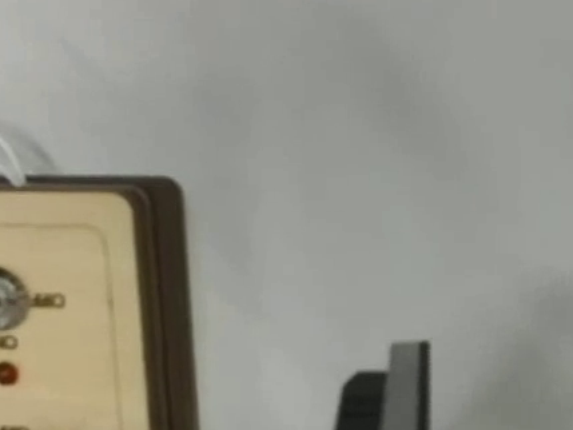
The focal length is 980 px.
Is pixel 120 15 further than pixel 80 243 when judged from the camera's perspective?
Yes

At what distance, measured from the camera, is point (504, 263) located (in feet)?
0.765

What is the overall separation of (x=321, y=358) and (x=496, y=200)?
0.060 metres

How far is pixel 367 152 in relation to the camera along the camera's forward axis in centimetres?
23.7

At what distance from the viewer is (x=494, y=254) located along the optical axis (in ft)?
0.766

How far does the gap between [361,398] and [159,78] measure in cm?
12.4

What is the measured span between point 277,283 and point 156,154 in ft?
0.142

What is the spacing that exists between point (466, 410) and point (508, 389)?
0.012 m

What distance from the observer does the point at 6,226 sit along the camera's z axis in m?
0.230

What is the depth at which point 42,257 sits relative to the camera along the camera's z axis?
0.750ft

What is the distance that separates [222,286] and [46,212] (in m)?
0.048

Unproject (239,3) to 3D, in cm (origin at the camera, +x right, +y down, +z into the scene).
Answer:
(-1.0, -5.0, 23.9)

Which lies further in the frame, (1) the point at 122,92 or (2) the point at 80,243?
(1) the point at 122,92

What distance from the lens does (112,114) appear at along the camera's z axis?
9.92 inches

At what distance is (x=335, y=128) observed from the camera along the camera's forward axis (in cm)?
23.8

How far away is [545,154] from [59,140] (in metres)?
0.120

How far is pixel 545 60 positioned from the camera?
223 mm

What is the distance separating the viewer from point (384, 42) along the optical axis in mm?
232

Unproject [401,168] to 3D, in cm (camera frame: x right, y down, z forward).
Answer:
(2.8, -1.1, 23.6)

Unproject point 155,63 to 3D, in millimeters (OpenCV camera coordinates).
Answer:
(-31, -36, 247)
